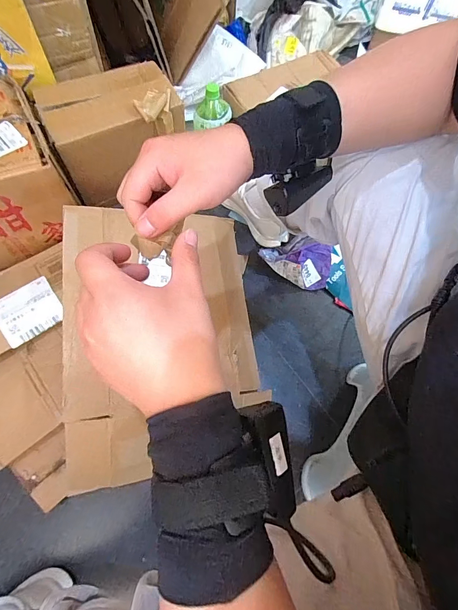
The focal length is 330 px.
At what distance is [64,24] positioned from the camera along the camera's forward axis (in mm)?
650

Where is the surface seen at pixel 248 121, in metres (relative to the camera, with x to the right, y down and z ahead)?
(0.017, -0.161, 0.274)

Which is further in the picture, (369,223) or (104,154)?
(104,154)

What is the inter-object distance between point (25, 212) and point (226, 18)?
0.978 m

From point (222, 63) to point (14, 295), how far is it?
915 mm

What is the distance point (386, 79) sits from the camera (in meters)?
0.290

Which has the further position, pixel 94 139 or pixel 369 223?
pixel 94 139

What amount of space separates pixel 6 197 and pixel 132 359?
538mm

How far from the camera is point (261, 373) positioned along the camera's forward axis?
0.712m

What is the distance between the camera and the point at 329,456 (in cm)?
58.9

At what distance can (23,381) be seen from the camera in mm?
585

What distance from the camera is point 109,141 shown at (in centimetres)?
65.4

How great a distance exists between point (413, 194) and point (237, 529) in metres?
0.349

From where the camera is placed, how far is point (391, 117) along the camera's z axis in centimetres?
30.9

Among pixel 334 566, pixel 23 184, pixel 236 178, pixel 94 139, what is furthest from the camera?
pixel 94 139

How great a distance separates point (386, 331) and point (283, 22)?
114.3 centimetres

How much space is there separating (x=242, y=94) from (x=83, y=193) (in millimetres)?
500

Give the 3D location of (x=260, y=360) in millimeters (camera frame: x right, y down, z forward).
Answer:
(70, 118, 721)

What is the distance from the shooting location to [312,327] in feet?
2.531

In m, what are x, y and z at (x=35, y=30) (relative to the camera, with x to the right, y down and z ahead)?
(-0.384, -0.546, 0.607)

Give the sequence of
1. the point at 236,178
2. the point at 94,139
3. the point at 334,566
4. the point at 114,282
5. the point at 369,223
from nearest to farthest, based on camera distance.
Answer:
the point at 114,282 < the point at 236,178 < the point at 334,566 < the point at 369,223 < the point at 94,139

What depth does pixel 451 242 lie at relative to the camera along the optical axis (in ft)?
1.130

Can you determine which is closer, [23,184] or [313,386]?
[23,184]
